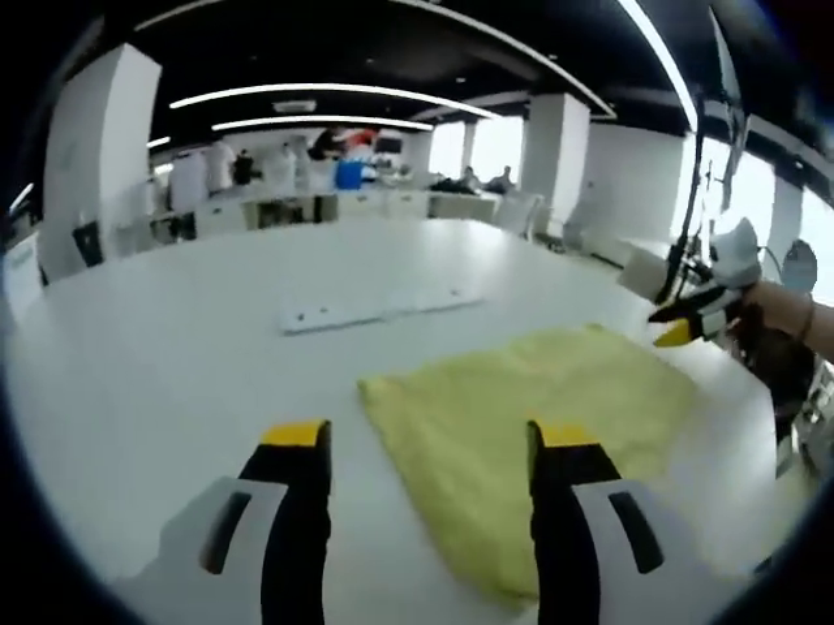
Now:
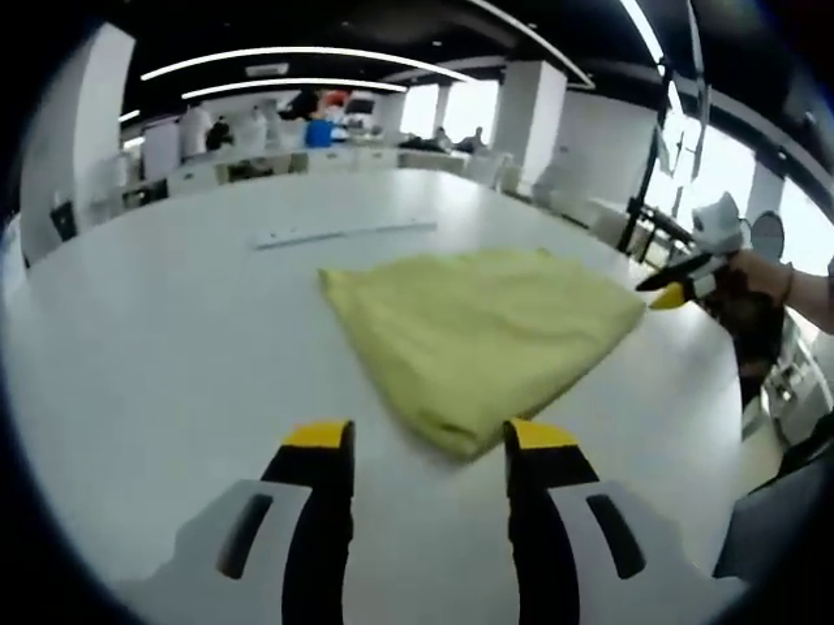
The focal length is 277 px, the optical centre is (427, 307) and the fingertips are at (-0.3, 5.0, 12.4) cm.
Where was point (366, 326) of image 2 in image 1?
[416, 459]
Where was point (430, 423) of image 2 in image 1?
[477, 565]
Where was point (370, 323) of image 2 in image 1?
[420, 455]
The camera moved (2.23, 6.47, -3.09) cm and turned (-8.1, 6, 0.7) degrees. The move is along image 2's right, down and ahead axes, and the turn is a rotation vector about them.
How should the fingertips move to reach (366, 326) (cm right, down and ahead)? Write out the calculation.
In image 1: (416, 459)
Lens distortion: too large to triangulate
Depth by eye ≈ 21.1 cm
Right of the camera = (x − centre x) × depth / focal length = (366 − 427) × 21.1 / 277 = -4.6 cm
Down from the camera = (y − centre y) × depth / focal length = (326 − 307) × 21.1 / 277 = 1.4 cm
From the fingertips = (right, down, depth) − fingertips = (-4.6, 1.4, 21.1) − (-0.3, 5.0, 12.4) = (-4.3, -3.6, 8.7) cm
Would the fingertips close on that exact spot? no
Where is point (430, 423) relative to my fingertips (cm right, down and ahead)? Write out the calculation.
In image 1: (477, 565)
Lens distortion: too large to triangulate
Depth by eye ≈ 14.4 cm
Right of the camera ≈ 0.2 cm
Down from the camera ≈ 6.5 cm
From the fingertips = (right, down, depth) − fingertips = (0.2, 6.5, 14.4) − (-0.3, 5.0, 12.4) = (0.5, 1.5, 2.0) cm
Would the fingertips close on that exact spot? no
